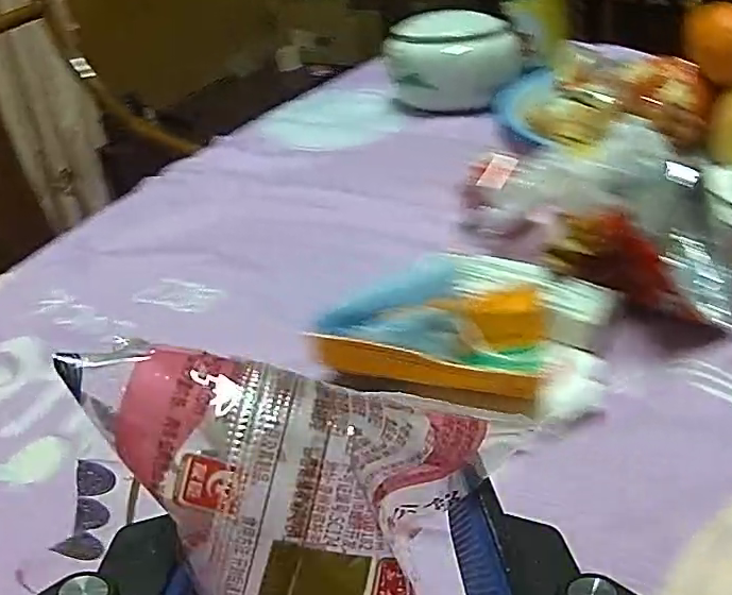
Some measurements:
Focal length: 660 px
> the depth at the point at <673, 9>? Answer in meters.
approximately 3.138 m
> The point at <363, 495> closer than the point at <371, 255>? Reply YES or NO.
YES
> Please report the distance between the lens and the point at <31, 214>. Answer in meters.
approximately 1.092 m
> For this photo, is the point at <493, 226> or the point at <5, 500> closer to the camera?
the point at <5, 500>
> Please report the distance between the lens and the point at <381, 19>. Answer in meters.
approximately 2.293 m
> Taking depth into account, what's the distance between the point at <5, 500> and the point at <381, 19>? Answer in meters.
approximately 2.329 m
